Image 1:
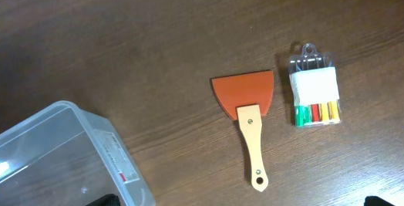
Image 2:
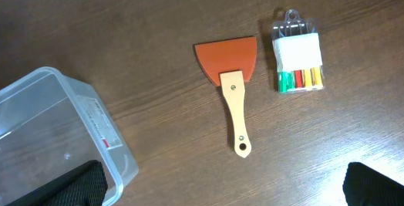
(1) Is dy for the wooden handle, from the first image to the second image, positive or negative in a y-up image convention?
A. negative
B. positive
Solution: B. positive
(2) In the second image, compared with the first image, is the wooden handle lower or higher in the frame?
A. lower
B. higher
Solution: B. higher
